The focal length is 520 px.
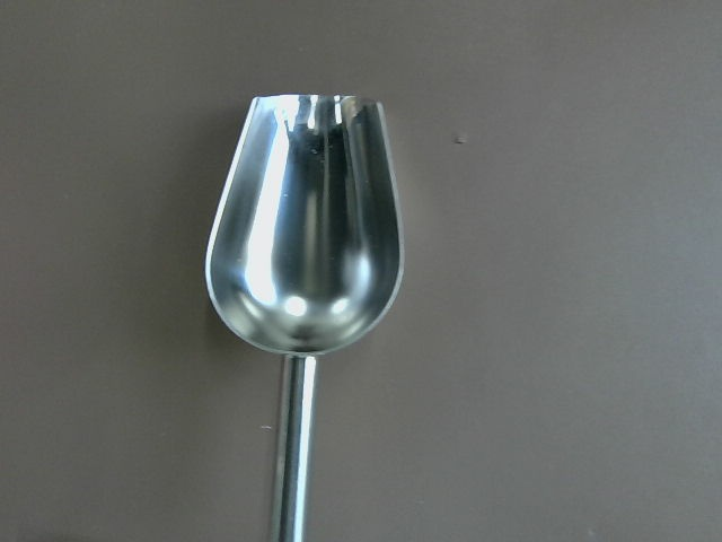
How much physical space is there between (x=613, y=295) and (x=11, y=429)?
0.35 m

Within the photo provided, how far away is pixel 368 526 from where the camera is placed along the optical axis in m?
0.29

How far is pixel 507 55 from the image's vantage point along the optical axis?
0.30 meters

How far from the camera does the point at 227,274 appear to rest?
0.29 meters

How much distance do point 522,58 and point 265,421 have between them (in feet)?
0.83

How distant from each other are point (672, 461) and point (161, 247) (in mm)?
312

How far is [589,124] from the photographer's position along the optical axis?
0.29m

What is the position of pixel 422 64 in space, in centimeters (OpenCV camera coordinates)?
(3.4, -11.7, 29.9)

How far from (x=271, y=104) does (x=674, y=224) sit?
0.777 ft

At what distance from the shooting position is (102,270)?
302 mm

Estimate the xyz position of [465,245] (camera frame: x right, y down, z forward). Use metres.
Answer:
(0.058, -0.013, 0.296)

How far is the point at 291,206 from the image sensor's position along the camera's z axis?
0.29m

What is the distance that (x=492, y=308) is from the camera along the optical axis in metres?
0.29

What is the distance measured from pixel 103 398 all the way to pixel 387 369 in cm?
16.4

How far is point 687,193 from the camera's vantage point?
292mm

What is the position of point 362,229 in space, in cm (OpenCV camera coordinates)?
(0.0, -2.2, 29.2)

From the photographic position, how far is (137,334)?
300mm

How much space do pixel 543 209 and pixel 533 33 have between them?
0.331 ft
